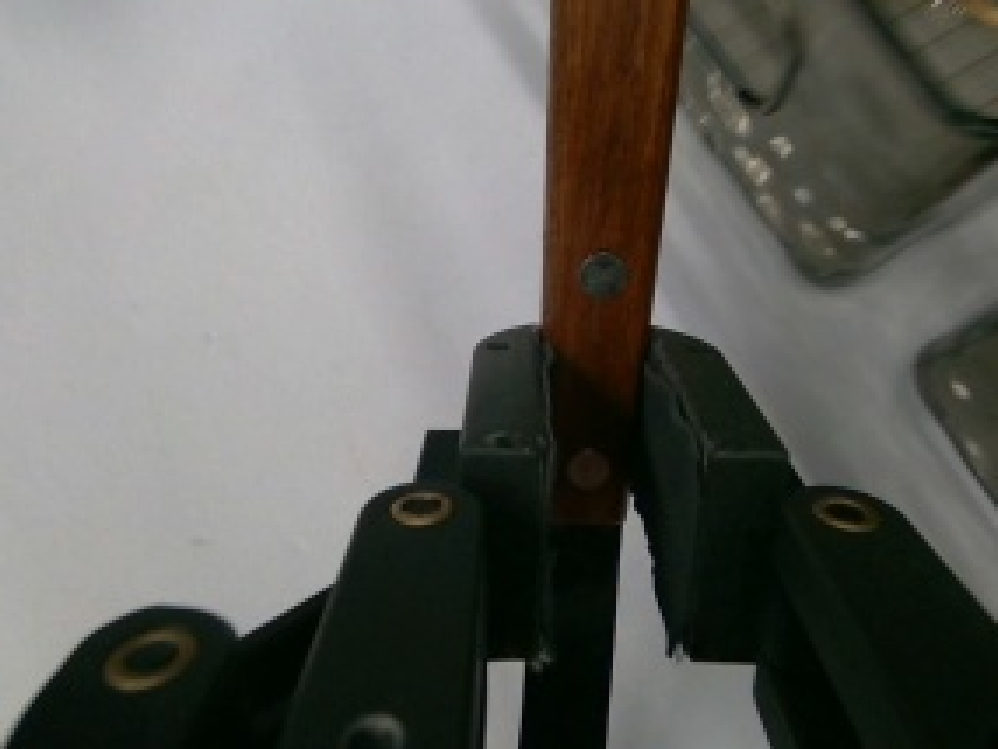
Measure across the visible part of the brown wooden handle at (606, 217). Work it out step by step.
Physical size ≈ 1.1 cm
Opposite edges: (548, 215), (660, 219)
Apparent size = √((660 - 548)² + (219 - 215)²) = 112 px
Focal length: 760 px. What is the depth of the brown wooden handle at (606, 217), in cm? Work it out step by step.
Depth = focal length · physical size / apparent size = 760 · 1.1 / 112 = 7.5 cm
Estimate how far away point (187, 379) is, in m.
0.185
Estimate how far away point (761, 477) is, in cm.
7.0
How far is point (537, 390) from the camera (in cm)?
8.1
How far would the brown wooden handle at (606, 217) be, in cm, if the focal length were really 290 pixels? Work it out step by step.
Depth = focal length · physical size / apparent size = 290 · 1.1 / 112 = 2.8 cm
